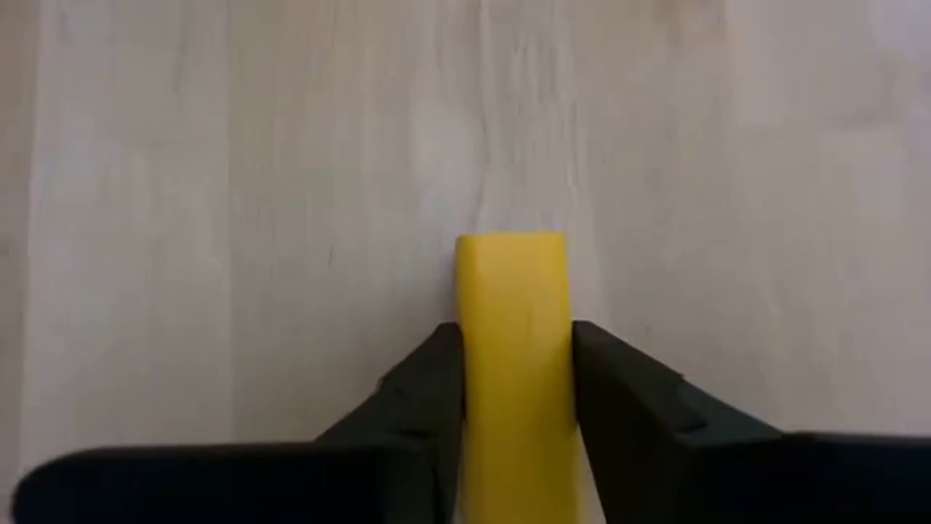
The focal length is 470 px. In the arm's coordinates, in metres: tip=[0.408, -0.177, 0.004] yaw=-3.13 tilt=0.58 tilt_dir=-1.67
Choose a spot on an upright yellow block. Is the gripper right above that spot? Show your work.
Upright yellow block: at (511, 315)
Spot straight below the gripper: (514, 344)
Offset right in the image ≈ -0.003 m
Offset up in the image ≈ 0.005 m
Image right, in the arm's axes = (cos(yaw), sin(yaw)) = (cos(-3.13), sin(-3.13)) = (-1.000, -0.012)
Image up, in the arm's axes = (-sin(yaw), cos(yaw)) = (0.012, -1.000)
Move = offset right × image right + offset up × image up = -0.003 × (-1.000, -0.012) + 0.005 × (0.012, -1.000) = (0.003, -0.005) m
Goal = tip + move = (0.408, -0.177) + (0.003, -0.005) = (0.411, -0.182) m
Distance to move = √(0.003² + (-0.005)²) = 0.006 m
Lined up (within 0.02 m)? 0.006 < 0.02, so yes
